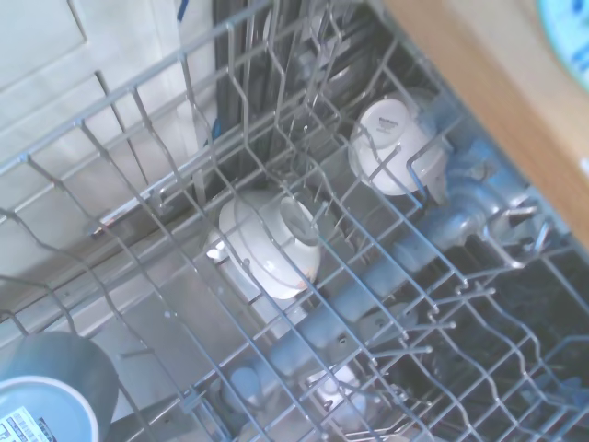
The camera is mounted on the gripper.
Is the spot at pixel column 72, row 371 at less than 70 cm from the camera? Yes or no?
yes
